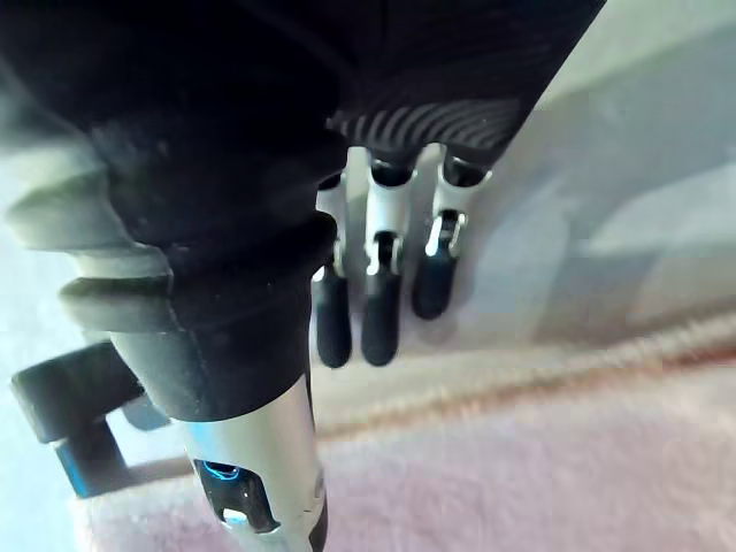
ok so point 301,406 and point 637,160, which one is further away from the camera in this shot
Point 637,160
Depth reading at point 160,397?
66 mm
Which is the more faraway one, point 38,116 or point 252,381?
Point 252,381
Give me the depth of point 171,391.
65 mm
